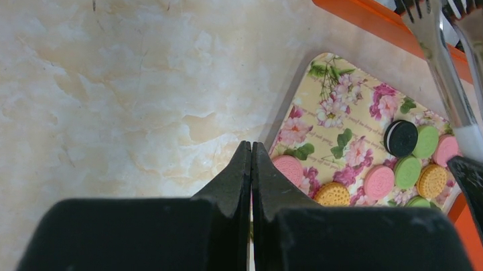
[request] Tapping the green cookie @ (427,142) on its right edge sends it which way, away from the centre or toward the centre of the image?
[reply] toward the centre
[request] Suppose a haze effect is added that grows stronger toward the top of the picture; which of the black cookie @ (402,133) or the orange cookie @ (333,195) looks hazier?
[reply] the black cookie
[request] Suppose the picture is drawn on a screen starting at its bottom row. Which shows up first, the black cookie @ (402,133) or the orange cookie @ (333,195)?
[reply] the orange cookie
[request] Which direction, right or left, would the green cookie @ (427,142) travel in this view if relocated farther from the gripper on the same side?
[reply] right
[request] Which half, bottom or top, does the orange cookie @ (333,195) occupy after the frame is given a three-quarter turn anticlockwise?
[reply] bottom
